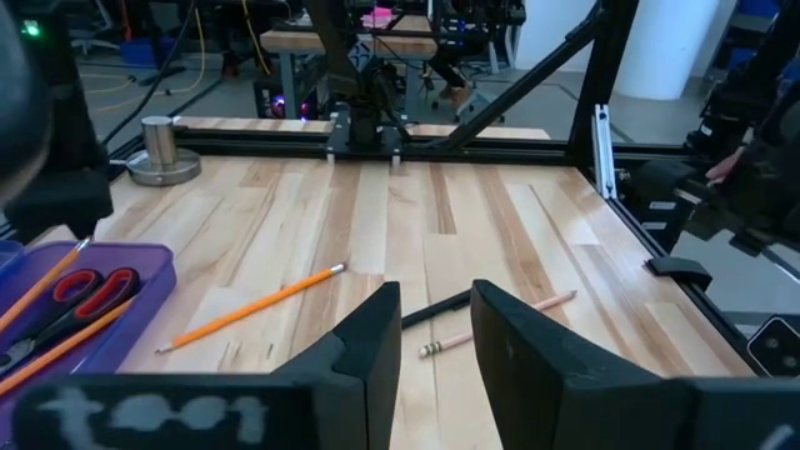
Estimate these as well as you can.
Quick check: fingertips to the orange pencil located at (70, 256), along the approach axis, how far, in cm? 24.2 cm
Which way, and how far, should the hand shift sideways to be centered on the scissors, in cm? left: 30.3 cm
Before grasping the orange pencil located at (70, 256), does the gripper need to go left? yep
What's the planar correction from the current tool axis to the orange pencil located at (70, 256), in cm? left: 31.9 cm / down: 9.5 cm
